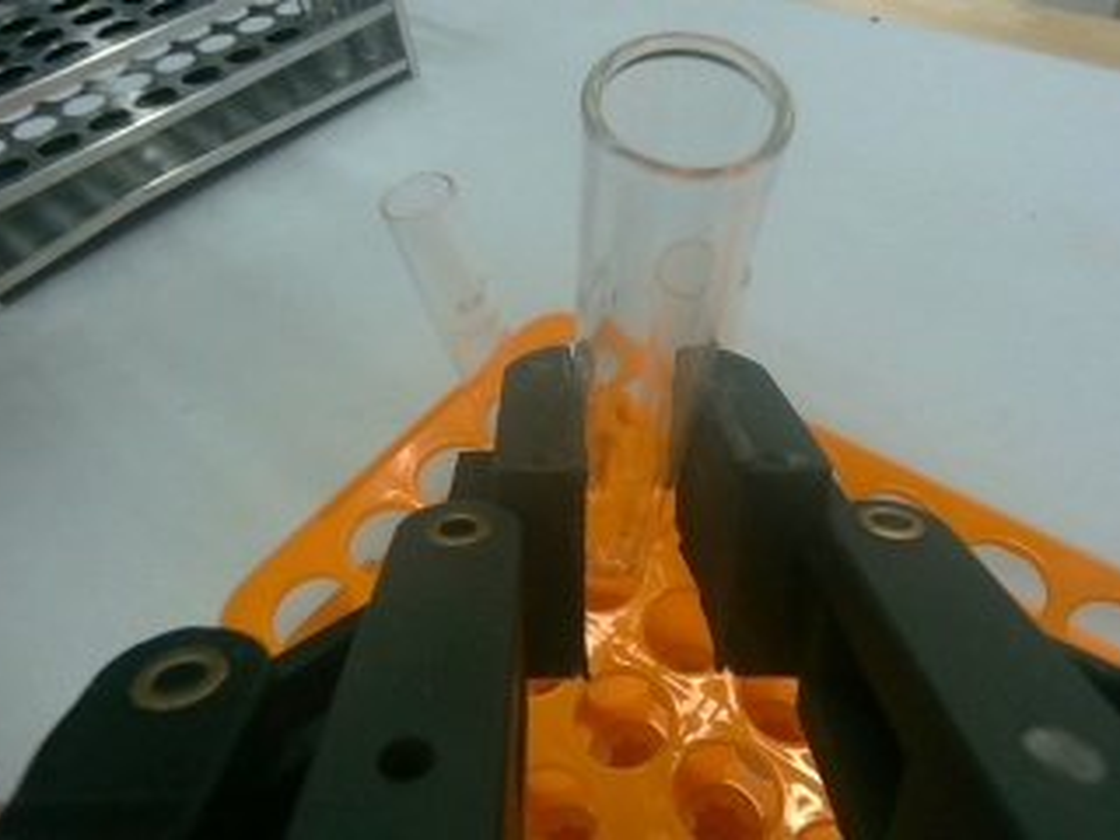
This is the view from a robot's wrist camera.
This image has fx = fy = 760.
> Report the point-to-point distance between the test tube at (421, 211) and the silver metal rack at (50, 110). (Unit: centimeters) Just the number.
28.1
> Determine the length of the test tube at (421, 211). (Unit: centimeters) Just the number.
4.1
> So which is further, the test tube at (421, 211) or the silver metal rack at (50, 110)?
silver metal rack
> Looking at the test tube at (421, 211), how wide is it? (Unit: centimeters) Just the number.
1.4
